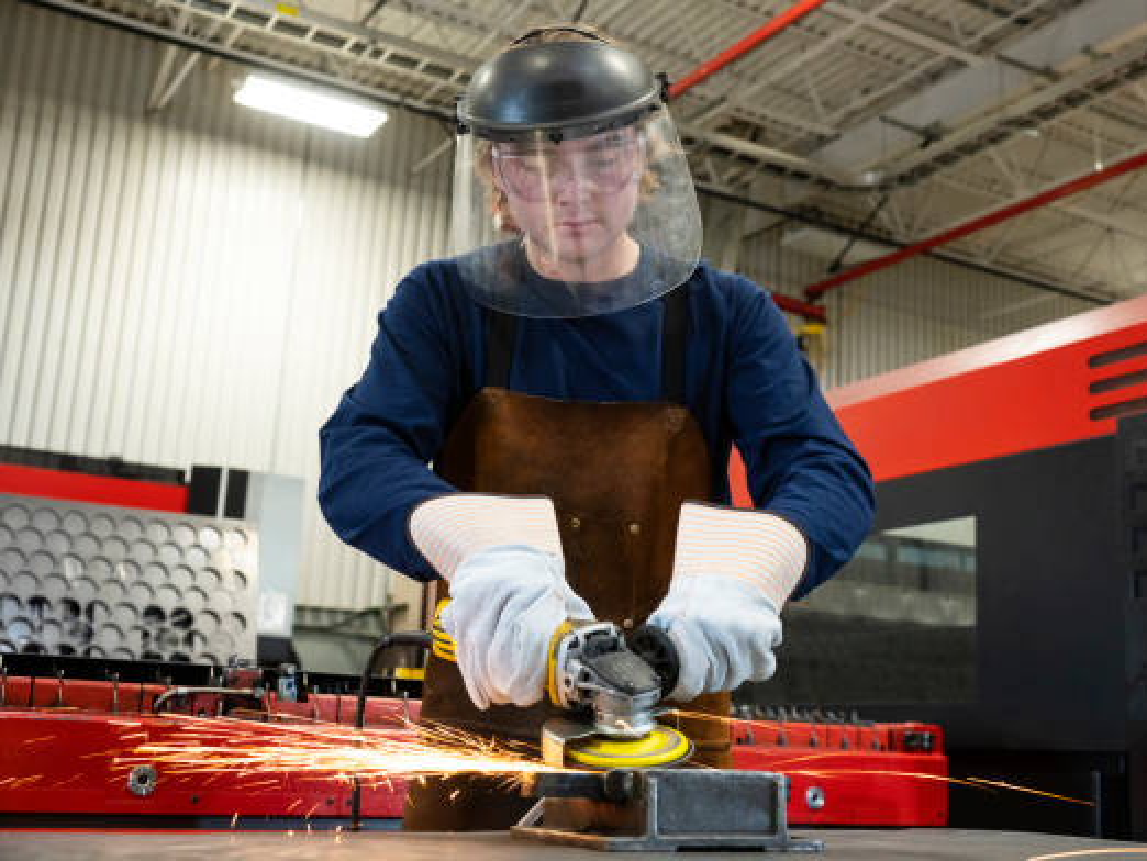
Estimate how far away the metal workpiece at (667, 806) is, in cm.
123.2
